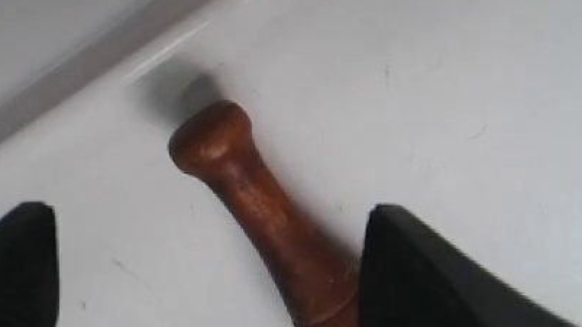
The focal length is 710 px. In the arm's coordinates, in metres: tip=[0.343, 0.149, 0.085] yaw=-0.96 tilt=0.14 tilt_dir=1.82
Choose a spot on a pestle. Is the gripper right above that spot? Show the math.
Pestle: pixel (274, 222)
Spot straight below the gripper: (242, 127)
Error right in the image ~ 0.010 m
Error up in the image ~ -0.025 m
Image right, in the arm's axes = (cos(yaw), sin(yaw)) = (cos(-0.96), sin(-0.96)) = (0.574, -0.819)
Image up, in the arm's axes = (-sin(yaw), cos(yaw)) = (0.819, 0.574)
Move = error right * image right + error up * image up = 0.010 * (0.574, -0.819) + (-0.025) * (0.819, 0.574) = (-0.015, -0.023) m
New position = tip + move = (0.343, 0.149) + (-0.015, -0.023) = (0.328, 0.126) m
Length of the move = sqrt((-0.015)**2 + (-0.023)**2) = 0.027 m
Lined up (within 0.02 m)? 0.027 >= 0.02, so no
